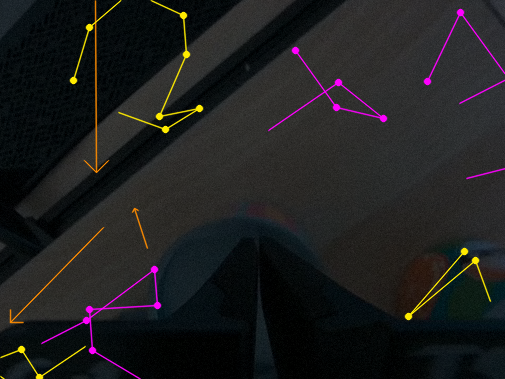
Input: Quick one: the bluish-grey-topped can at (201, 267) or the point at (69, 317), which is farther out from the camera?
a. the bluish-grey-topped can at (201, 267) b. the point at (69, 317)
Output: b
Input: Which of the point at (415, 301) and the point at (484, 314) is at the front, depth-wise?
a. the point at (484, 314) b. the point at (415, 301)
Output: a
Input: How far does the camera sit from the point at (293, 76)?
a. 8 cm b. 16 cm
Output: b
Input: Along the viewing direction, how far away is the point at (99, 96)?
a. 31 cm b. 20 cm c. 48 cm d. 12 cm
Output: c
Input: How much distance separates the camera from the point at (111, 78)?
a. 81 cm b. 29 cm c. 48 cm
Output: c
